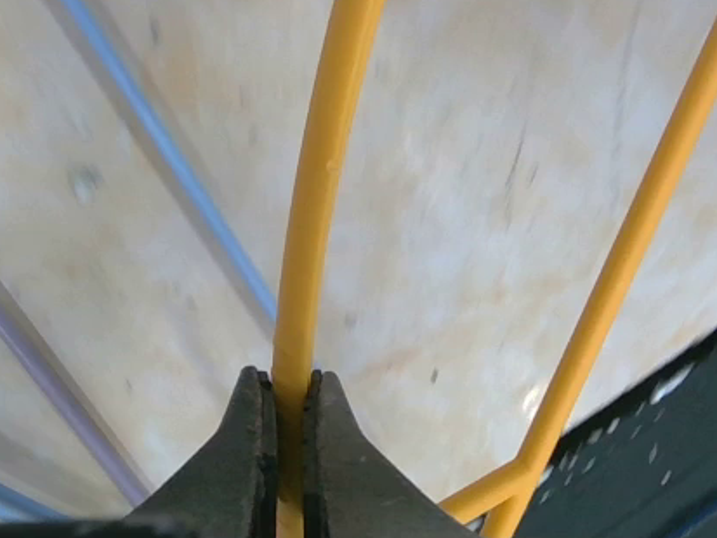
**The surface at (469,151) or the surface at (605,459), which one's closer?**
surface at (469,151)

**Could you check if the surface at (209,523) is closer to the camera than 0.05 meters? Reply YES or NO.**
NO

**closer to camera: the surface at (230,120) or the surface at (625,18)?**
surface at (230,120)

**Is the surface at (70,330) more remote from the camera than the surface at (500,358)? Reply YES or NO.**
NO

